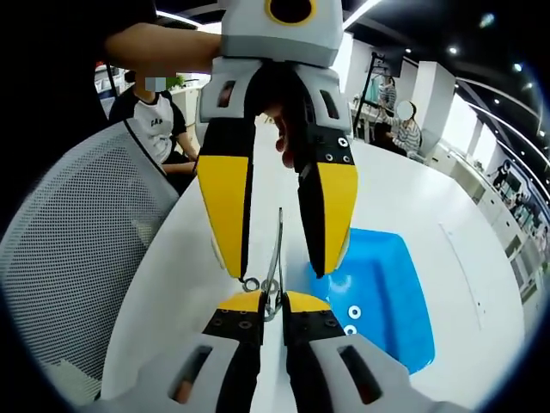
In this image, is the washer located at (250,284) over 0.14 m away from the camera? yes
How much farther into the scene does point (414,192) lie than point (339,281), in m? 0.214
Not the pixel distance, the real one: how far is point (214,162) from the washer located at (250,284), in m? 0.154
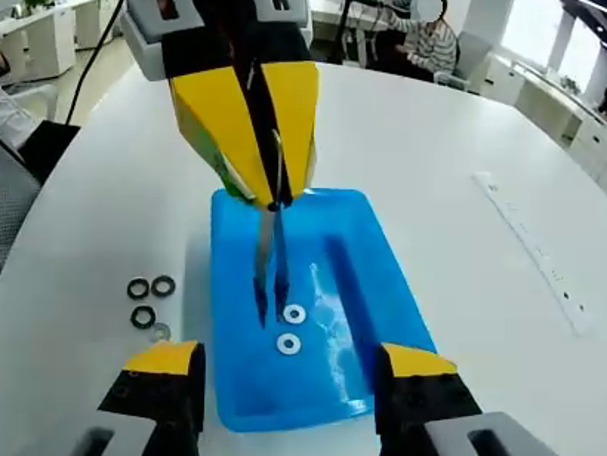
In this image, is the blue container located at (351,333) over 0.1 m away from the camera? yes
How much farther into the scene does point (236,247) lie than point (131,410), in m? 0.192
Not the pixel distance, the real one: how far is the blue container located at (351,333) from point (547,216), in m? 0.411
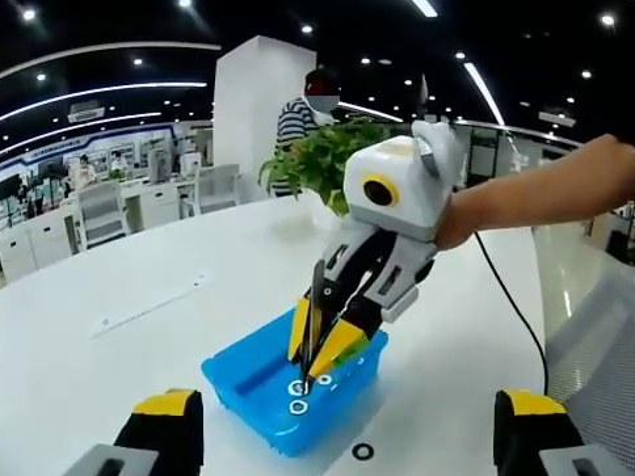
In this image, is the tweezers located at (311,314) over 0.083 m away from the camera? yes
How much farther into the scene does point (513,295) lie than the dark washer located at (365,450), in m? 0.252
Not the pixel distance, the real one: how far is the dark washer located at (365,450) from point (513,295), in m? 0.440
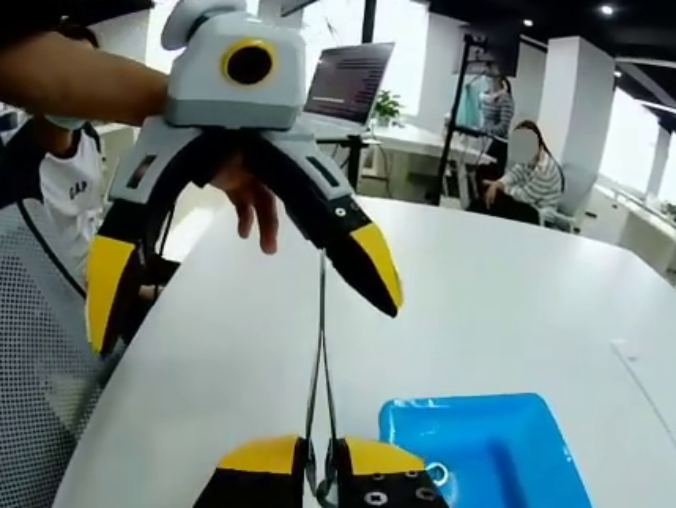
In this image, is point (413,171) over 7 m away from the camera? no
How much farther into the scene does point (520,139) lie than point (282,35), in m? 1.788
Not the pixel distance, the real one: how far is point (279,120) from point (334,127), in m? 0.687
